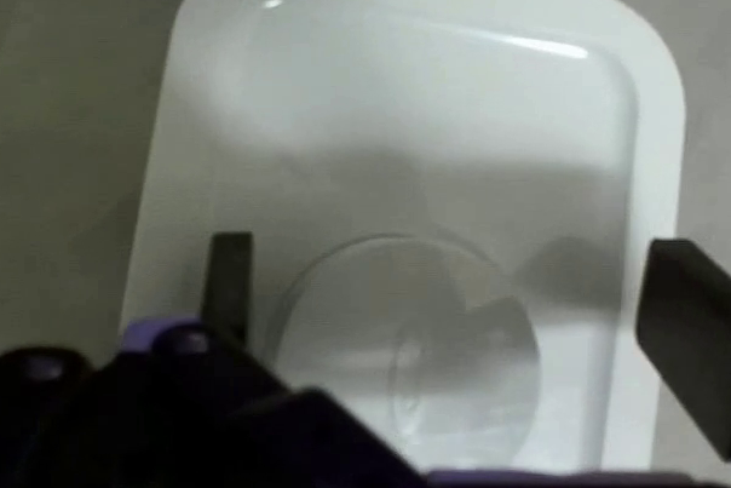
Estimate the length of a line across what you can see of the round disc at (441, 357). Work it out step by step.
Real size ≈ 5.3 cm
Endpoints: (309, 270), (533, 417)
Size in pixels = √((533 - 309)² + (417 - 270)²) = 268 px
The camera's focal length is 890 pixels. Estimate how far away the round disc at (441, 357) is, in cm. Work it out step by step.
Depth = focal length × real size / size in pixels = 890 × 5.3 / 268 = 17.6 cm
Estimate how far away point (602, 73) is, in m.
0.18
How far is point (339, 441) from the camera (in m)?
0.09
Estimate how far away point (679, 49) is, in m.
0.36
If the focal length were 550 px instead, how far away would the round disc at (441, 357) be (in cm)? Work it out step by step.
Depth = focal length × real size / size in pixels = 550 × 5.3 / 268 = 10.9 cm
